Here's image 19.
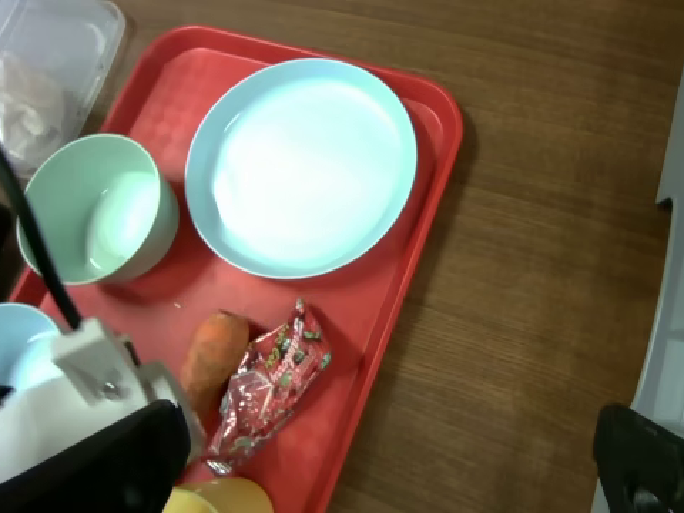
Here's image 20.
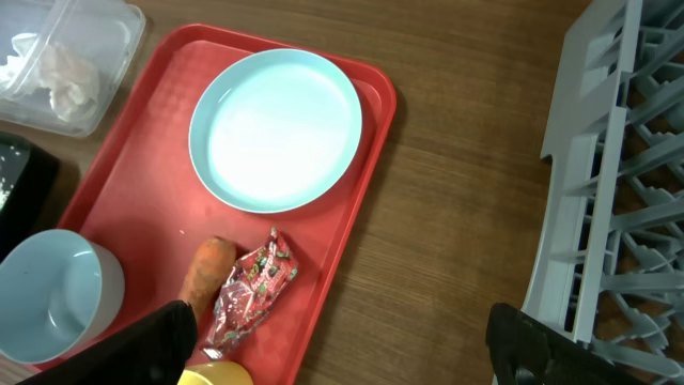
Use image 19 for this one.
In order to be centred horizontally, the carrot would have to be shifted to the right.
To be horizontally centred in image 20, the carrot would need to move right.
